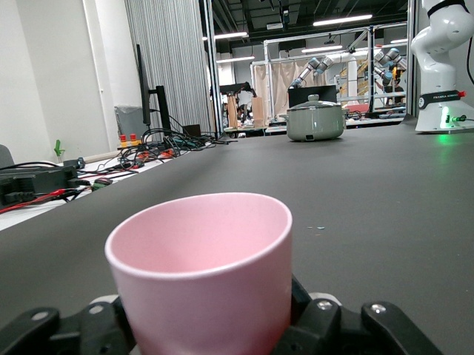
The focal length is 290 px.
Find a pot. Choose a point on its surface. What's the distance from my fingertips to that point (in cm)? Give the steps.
Where the fingertips would meet: pixel (221, 289), depth: about 16.4 cm
Pot: pixel (315, 120), depth: about 117.9 cm
Ahead = object depth - fingertip depth = 117.9 - 16.4 = 101.5 cm
Right of the fingertips: about 32.2 cm
Down from the fingertips: about -31.1 cm
Straight-line distance = sqrt(ahead^2 + right^2 + down^2) = sqrt(101.5^2 + 32.2^2 + (-31.1)^2) = 110.9 cm
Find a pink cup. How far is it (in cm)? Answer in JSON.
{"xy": [201, 262], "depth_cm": 15.2}
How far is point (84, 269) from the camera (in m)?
0.26
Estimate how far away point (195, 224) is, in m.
0.15
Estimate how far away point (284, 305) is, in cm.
10.8
